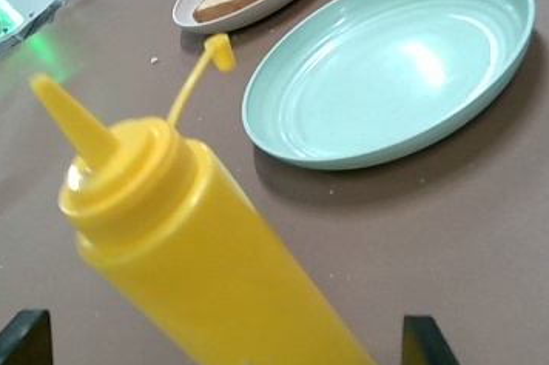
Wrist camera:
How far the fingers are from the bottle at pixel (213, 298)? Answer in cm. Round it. Approximately 1 cm
